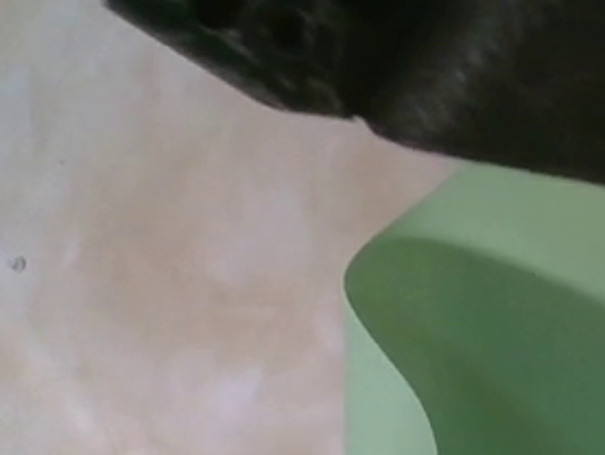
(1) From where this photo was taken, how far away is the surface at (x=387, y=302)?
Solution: Depth: 14.2 cm.
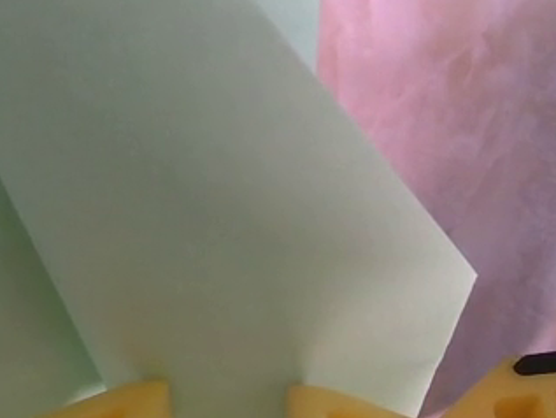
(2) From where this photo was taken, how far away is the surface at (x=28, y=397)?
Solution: Depth: 9.3 cm.
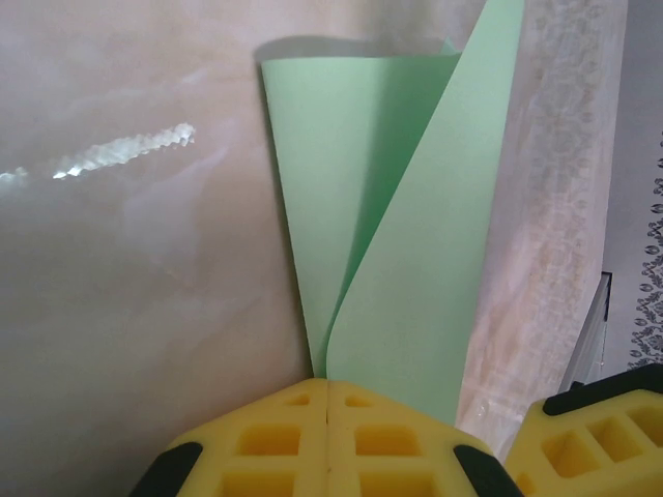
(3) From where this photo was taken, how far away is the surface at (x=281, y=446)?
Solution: Depth: 7.2 cm.
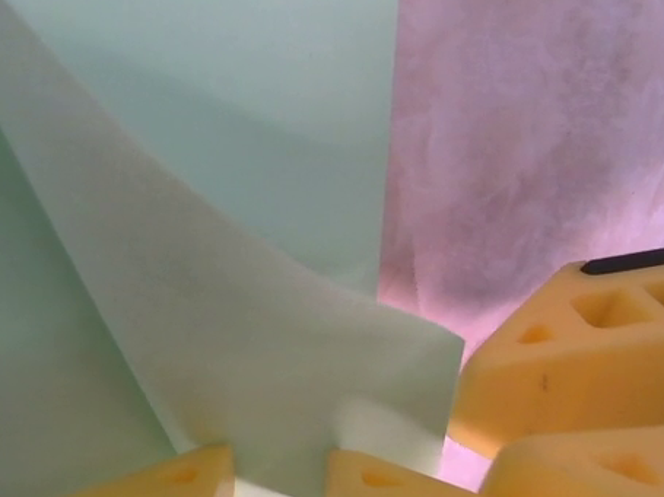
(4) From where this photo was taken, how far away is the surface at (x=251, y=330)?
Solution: Depth: 9.1 cm.
